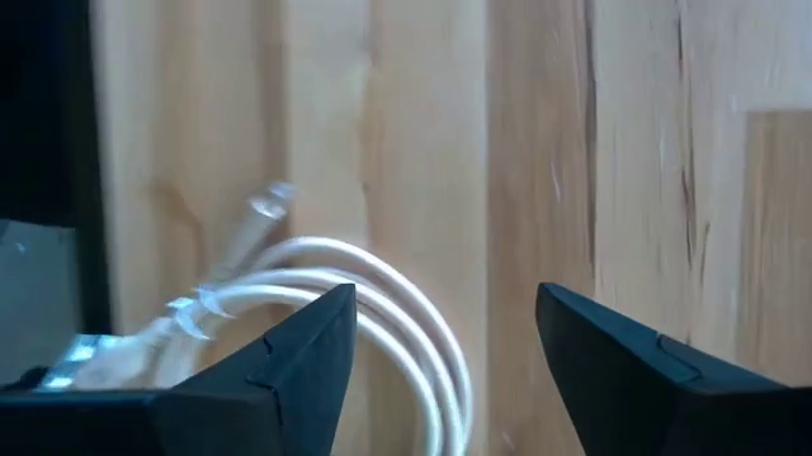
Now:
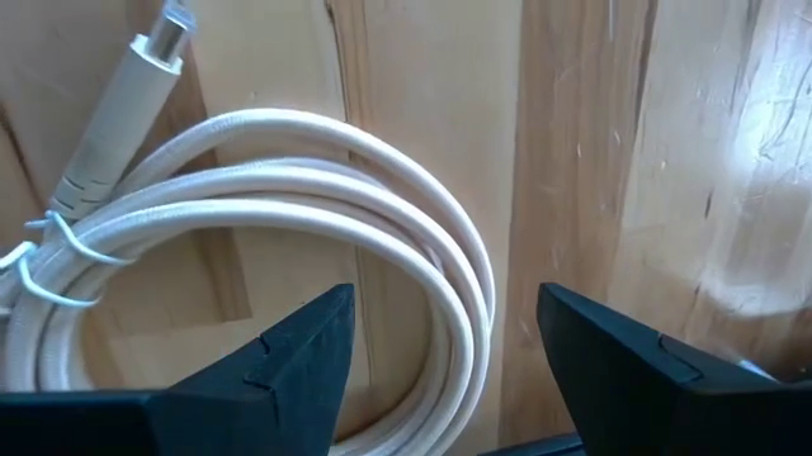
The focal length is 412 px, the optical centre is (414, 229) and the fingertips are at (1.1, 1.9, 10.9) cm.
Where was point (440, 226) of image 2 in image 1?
[424, 330]
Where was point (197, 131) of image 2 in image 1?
[277, 246]
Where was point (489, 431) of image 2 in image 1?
out of view
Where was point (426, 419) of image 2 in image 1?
out of view
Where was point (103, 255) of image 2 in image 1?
[216, 309]
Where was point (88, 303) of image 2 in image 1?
[206, 337]
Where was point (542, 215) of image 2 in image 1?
[520, 338]
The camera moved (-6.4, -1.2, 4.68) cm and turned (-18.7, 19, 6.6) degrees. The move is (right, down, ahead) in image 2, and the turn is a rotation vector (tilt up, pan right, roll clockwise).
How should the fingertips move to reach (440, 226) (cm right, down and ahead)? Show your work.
Match in image 1: (424, 330)
Lens distortion: small
With the camera's turn undone = (424, 330) rotated by (18.7, -19, -6.6) degrees = (288, 200)
Parallax in x = 288 − 440 = -152 px
Pixels from centre = 288 − 414 = -126 px
Depth = (focal length × move right − pixels from centre × move ahead) / parallax = (412 × (-6.4) − (-126) × 4.68) / (-152) = (-2636.8 − (-589.68)) / (-152) = -2047.12 / (-152) = 13.5 cm
Right of the camera = (x − centre x) × depth / focal length = (440 − 414) × 13.5 / 412 = 0.9 cm
Down from the camera = (y − centre y) × depth / focal length = (226 − 229) × 13.5 / 412 = -0.1 cm
Offset = (right, down, depth) − fingertips = (0.9, -0.1, 13.5) − (1.1, 1.9, 10.9) = (-0.2, -2.0, 2.6) cm
Between the fingers? no
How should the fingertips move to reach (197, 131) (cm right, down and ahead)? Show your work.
Match in image 1: (277, 246)
Lens distortion: small
With the camera's turn undone = (277, 246) rotated by (18.7, -19, -6.6) degrees = (84, 126)
Parallax in x = 84 − 197 = -113 px
Pixels from centre = 84 − 414 = -330 px
Depth = (focal length × move right − pixels from centre × move ahead) / parallax = (412 × (-6.4) − (-330) × 4.68) / (-113) = (-2636.8 − (-1544.4)) / (-113) = -1092.4 / (-113) = 9.7 cm
Right of the camera = (x − centre x) × depth / focal length = (197 − 414) × 9.7 / 412 = -5.1 cm
Down from the camera = (y − centre y) × depth / focal length = (131 − 229) × 9.7 / 412 = -2.3 cm
Offset = (right, down, depth) − fingertips = (-5.1, -2.3, 9.7) − (1.1, 1.9, 10.9) = (-6.2, -4.2, -1.2) cm
Between the fingers? no
